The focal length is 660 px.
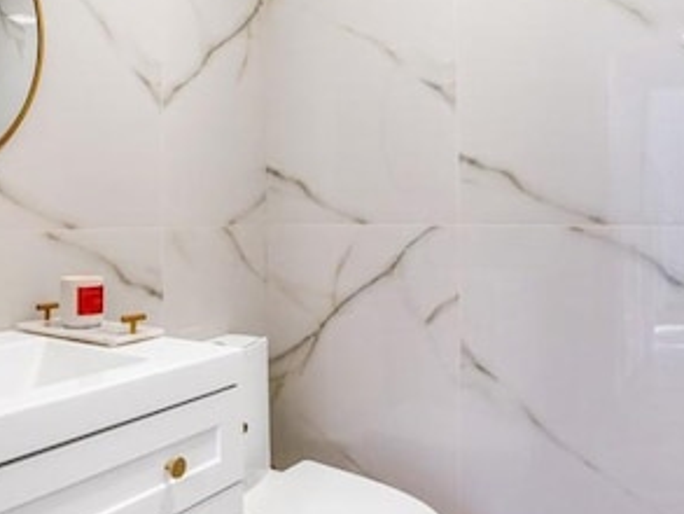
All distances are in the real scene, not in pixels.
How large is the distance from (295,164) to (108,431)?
1213 mm

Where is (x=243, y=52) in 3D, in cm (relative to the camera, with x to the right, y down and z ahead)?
(-30, -62, 193)

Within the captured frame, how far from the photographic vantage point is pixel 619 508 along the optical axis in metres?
1.64

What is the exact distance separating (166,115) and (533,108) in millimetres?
923

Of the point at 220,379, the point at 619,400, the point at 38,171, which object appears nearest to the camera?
the point at 220,379

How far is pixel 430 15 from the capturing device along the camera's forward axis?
175 centimetres

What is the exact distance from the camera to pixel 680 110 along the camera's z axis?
1.50 meters

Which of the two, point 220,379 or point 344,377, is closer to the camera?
point 220,379

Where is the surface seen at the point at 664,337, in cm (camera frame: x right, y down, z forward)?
(70, 17, 156)

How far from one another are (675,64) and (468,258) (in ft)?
2.11

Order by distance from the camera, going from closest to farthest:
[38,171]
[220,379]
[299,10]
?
[220,379]
[38,171]
[299,10]

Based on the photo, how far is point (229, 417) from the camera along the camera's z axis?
3.68ft

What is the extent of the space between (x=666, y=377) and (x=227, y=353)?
1013mm

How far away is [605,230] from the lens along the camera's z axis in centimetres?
159

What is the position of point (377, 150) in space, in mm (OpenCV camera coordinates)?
(89, -302, 1849)

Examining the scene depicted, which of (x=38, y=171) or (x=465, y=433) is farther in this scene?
(x=465, y=433)

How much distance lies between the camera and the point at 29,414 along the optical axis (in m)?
0.78

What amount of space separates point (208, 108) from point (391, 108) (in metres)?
0.51

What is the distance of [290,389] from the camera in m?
2.05

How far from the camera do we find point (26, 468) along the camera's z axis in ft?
2.58

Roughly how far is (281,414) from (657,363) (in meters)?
1.05

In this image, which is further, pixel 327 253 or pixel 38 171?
pixel 327 253

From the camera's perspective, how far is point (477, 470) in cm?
179
